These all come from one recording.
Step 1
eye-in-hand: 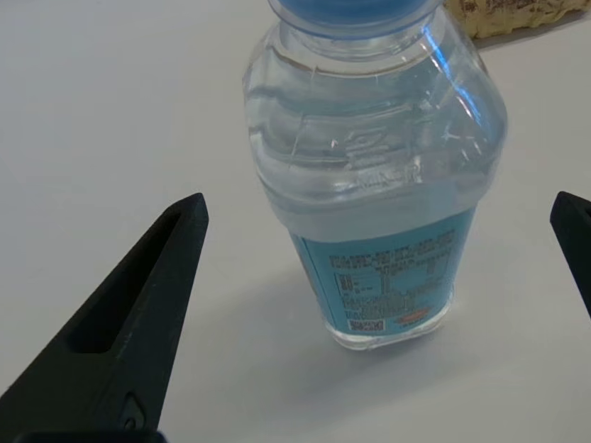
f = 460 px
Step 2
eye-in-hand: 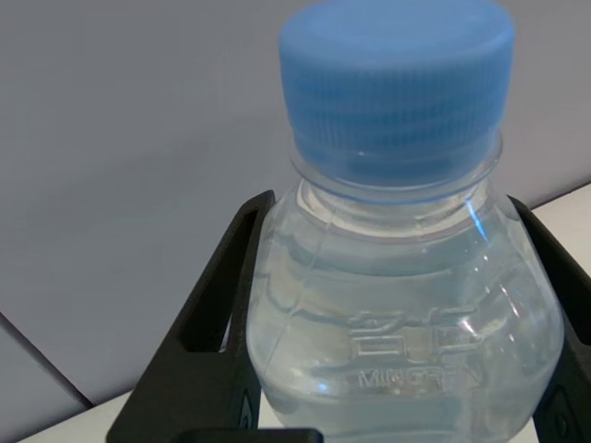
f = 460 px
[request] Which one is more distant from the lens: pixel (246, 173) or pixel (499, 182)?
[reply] Pixel (499, 182).
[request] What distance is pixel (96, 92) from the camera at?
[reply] Approx. 150 millimeters.
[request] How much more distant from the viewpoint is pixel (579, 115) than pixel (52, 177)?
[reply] Approx. 89 millimeters.
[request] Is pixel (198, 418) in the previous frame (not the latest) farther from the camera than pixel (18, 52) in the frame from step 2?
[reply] Yes.
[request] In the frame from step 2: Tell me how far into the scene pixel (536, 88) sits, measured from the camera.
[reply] Approx. 224 millimeters.
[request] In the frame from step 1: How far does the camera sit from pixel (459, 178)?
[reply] Approx. 94 millimeters.
